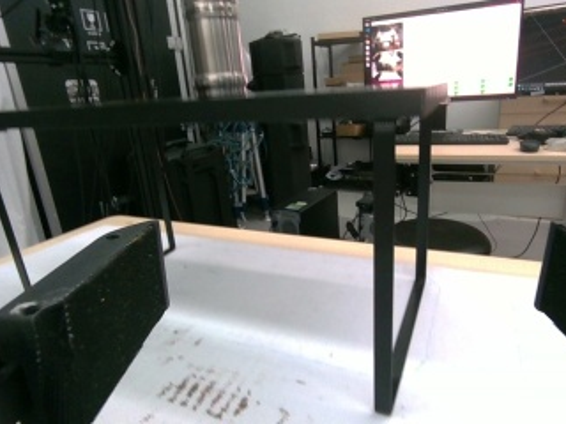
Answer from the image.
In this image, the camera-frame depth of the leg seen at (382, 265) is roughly 22.3 cm.
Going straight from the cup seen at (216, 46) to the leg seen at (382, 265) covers 19.4 cm.
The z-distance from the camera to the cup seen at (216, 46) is 28.2 cm.
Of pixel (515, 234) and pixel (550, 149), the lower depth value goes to pixel (550, 149).
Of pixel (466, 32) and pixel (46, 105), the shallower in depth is pixel (466, 32).
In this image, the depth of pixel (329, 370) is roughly 31.1 cm.
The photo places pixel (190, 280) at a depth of 48.8 cm.
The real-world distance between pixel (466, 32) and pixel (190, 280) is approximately 146.0 cm.
